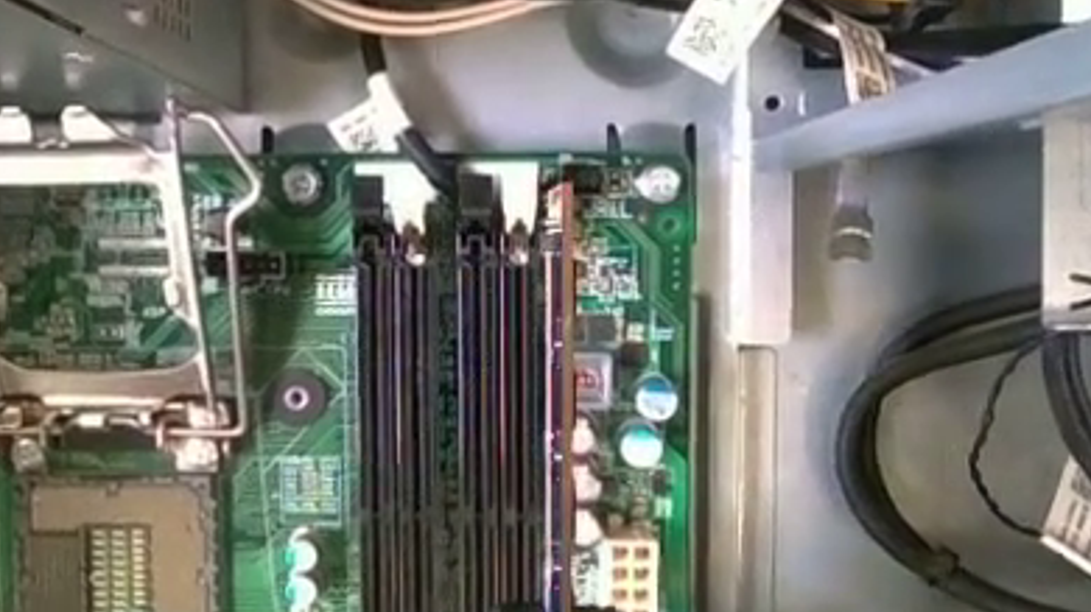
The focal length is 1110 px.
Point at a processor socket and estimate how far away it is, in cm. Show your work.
Position in the image: (104, 579)
Opposite edges: (26, 575), (216, 575)
Span in the image = 216 - 26 = 190 px
Physical span ≈ 3.9 cm
Depth = focal length × physical span / span in the image = 1110 × 3.9 / 190 = 22.8 cm
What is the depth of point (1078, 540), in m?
0.23
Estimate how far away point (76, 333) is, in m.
0.23
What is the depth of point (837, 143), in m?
0.17
